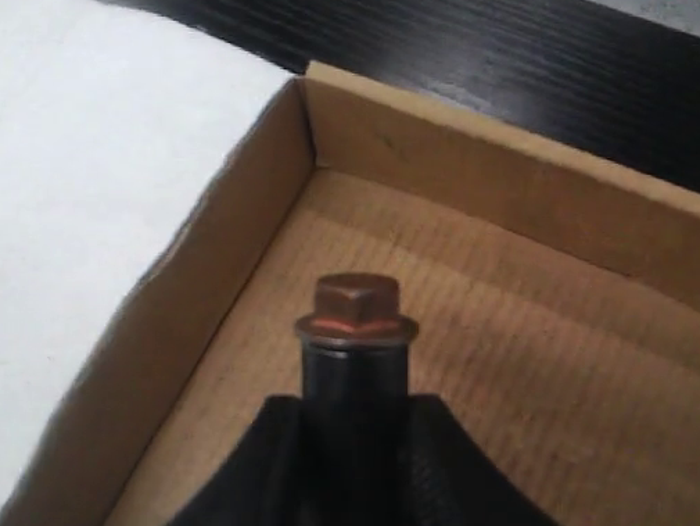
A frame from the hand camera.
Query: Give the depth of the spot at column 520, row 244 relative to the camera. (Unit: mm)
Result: 195 mm
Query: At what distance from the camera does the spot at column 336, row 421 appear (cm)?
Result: 10.5 cm
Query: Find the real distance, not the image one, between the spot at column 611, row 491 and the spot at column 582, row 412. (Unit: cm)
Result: 2.0 cm
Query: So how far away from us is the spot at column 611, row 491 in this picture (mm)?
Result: 171 mm
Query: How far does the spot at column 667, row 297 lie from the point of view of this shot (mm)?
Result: 187 mm
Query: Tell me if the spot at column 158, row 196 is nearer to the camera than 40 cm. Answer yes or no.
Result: yes
